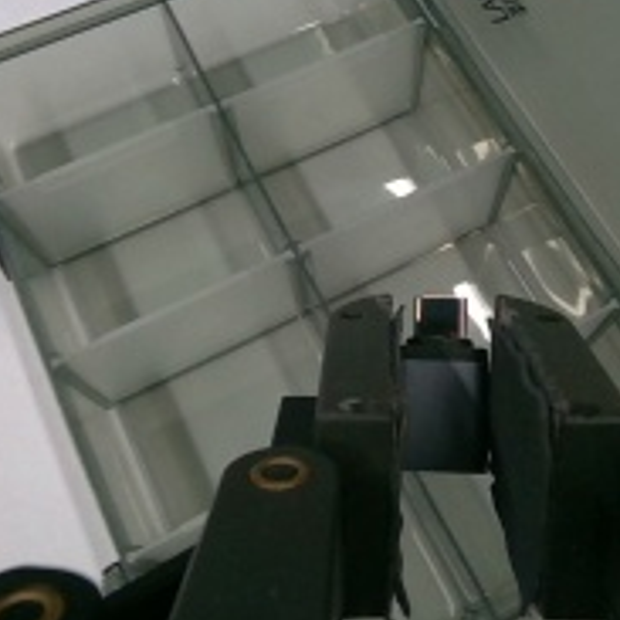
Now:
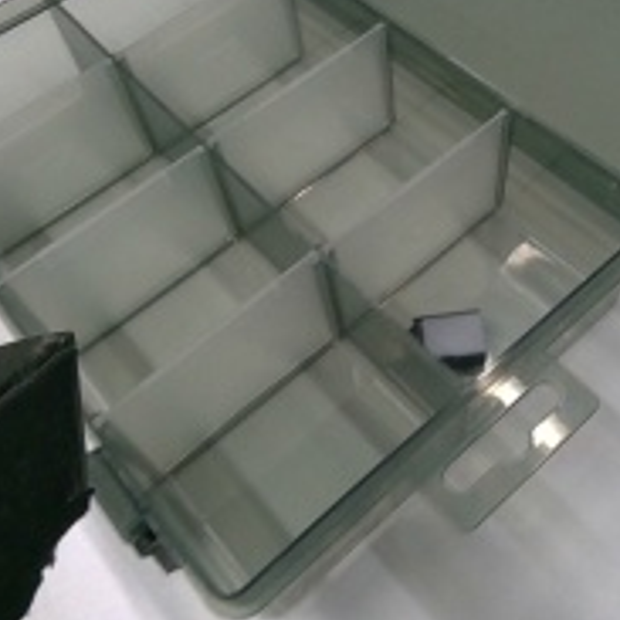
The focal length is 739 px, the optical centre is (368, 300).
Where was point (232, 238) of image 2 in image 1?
[296, 315]
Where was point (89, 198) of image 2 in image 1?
[160, 219]
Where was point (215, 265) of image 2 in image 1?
[271, 336]
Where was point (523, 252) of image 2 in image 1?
hidden
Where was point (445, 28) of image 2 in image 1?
[575, 118]
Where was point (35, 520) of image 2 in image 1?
on the gripper
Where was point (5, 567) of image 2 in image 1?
on the gripper
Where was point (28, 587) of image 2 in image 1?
on the gripper
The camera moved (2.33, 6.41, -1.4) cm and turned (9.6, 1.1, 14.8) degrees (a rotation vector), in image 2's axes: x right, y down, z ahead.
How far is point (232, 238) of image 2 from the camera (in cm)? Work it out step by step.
In image 1: (296, 315)
Lens distortion: small
Without the rotation = (296, 315) rotated by (-9.6, -1.1, -14.8) degrees = (303, 460)
Shift in y = 460 − 238 = 222 px
Pixels from centre = 460 − 300 = 160 px
Depth = (focal length × move down − pixels from centre × move ahead) / shift = (739 × 6.41 − 160 × (-1.4)) / 222 = (4736.99 − (-224)) / 222 = 4960.99 / 222 = 22.3 cm
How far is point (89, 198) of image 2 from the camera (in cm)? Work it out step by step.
In image 1: (160, 219)
Lens distortion: small
Without the rotation = (160, 219) rotated by (-9.6, -1.1, -14.8) degrees = (146, 400)
Shift in y = 400 − 198 = 202 px
Pixels from centre = 400 − 300 = 100 px
Depth = (focal length × move down − pixels from centre × move ahead) / shift = (739 × 6.41 − 100 × (-1.4)) / 202 = (4736.99 − (-140)) / 202 = 4876.99 / 202 = 24.1 cm
